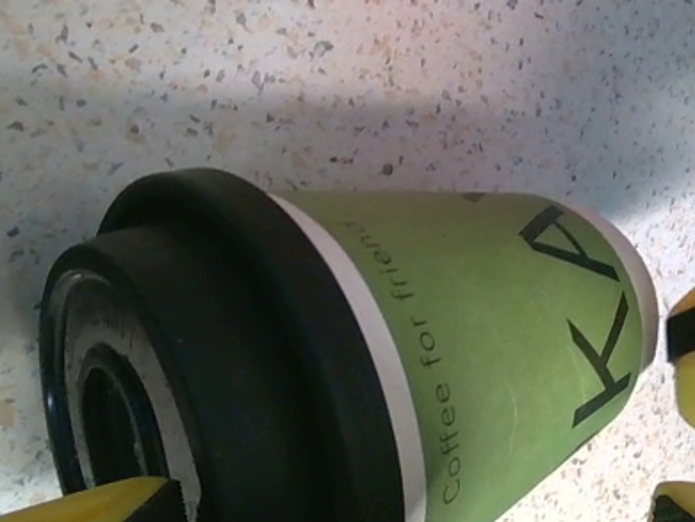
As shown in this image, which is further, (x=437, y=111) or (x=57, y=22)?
(x=437, y=111)

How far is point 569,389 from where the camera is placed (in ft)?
0.42

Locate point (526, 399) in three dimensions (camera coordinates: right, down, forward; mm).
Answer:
(31, 24, 117)

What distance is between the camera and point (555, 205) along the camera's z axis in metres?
0.15

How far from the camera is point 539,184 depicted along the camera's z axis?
0.22m

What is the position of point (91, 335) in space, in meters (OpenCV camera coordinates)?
(-0.041, 0.012, 0.115)

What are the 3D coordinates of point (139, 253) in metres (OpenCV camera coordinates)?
(-0.029, -0.001, 0.099)

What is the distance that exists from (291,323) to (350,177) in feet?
0.33

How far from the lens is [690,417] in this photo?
0.484 ft

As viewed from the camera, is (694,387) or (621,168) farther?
(621,168)

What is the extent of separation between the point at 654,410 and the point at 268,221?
220 millimetres

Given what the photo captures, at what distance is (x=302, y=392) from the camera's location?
9.3 cm

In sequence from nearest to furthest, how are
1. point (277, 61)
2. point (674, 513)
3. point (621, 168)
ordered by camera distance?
point (674, 513) → point (277, 61) → point (621, 168)

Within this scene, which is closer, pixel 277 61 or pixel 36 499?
pixel 36 499

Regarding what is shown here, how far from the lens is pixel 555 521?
0.779 feet

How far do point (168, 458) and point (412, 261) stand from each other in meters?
0.05

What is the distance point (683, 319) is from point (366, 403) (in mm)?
111

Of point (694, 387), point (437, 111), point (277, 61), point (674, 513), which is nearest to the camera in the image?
point (674, 513)

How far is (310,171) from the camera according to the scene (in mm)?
180

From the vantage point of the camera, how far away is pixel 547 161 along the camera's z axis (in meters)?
0.23

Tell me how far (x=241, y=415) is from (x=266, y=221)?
0.091 feet

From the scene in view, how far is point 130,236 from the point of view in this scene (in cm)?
10.4

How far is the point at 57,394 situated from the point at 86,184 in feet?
0.15
